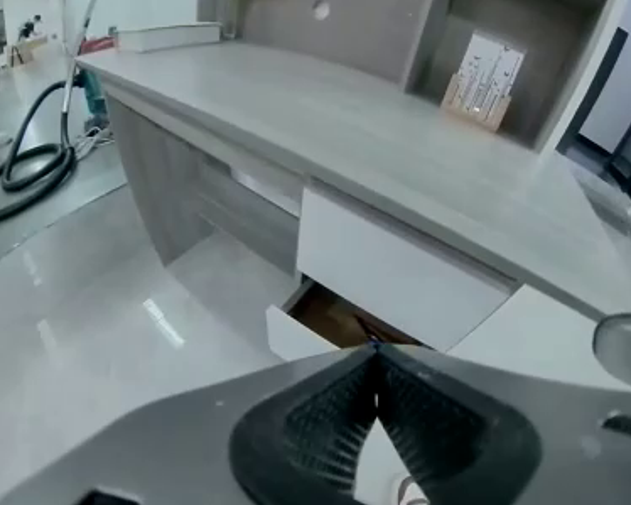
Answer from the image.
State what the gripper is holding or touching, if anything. The gripper does not appear to be holding anything.
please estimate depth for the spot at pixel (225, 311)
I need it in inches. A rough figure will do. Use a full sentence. The spot at pixel (225, 311) lies at roughly 34 inches from the camera.
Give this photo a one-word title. Workspace
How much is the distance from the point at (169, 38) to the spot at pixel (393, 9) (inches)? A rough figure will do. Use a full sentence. The straight-line distance between the point at (169, 38) and the spot at pixel (393, 9) is 19 inches.
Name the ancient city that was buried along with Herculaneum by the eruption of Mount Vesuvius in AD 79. Pompeii
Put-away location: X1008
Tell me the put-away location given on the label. The put-away location is X1008.
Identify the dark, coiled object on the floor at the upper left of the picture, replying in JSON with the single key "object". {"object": "hose"}
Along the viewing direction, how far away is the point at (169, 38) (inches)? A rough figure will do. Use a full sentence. In this image, the depth of the point at (169, 38) is roughly 16 inches.
